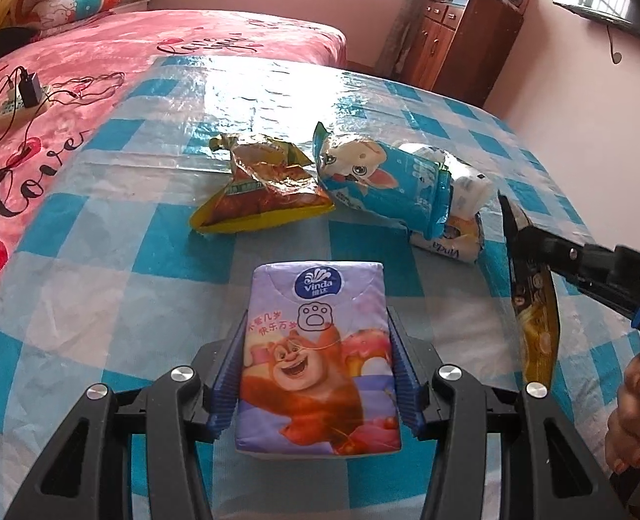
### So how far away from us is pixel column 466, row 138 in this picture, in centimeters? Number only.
35.2

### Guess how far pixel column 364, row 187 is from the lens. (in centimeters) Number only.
17.9

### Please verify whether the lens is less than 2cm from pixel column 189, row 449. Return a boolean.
False

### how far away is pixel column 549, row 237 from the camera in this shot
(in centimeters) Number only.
13.9

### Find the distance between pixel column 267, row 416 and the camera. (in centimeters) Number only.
8.5

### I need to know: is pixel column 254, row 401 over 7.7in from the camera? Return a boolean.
False

